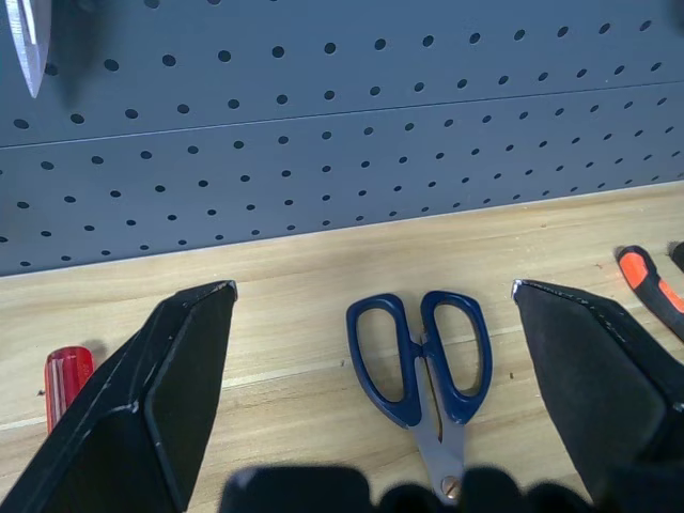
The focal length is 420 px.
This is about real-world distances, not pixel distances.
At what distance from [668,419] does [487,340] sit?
0.19m

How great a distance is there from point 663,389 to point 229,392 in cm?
21.7

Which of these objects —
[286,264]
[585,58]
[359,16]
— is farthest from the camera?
[286,264]

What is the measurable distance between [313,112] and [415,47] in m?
0.06

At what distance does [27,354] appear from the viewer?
252mm

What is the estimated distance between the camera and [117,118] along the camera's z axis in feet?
0.67

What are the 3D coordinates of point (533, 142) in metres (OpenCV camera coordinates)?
(0.129, -0.078, 0.281)

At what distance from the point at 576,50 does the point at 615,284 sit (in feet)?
0.52

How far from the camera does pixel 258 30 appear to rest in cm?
18.5

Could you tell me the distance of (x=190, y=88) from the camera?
0.20 meters

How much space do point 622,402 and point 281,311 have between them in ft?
0.72

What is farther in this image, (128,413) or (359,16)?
(359,16)

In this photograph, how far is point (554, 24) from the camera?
212mm

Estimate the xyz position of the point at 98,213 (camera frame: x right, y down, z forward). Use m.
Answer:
(-0.146, -0.027, 0.252)

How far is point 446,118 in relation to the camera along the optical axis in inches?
9.71

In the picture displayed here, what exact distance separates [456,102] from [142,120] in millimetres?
169

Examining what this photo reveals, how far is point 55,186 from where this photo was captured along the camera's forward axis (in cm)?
22.9

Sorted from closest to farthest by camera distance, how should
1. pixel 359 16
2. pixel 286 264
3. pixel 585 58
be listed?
1. pixel 359 16
2. pixel 585 58
3. pixel 286 264

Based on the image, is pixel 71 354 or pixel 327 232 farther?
pixel 327 232

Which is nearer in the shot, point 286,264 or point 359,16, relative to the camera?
point 359,16

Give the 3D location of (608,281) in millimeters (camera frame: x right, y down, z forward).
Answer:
(187, 16, 292)

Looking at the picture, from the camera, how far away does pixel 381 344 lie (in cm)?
25.8

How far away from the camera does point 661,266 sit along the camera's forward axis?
301 mm
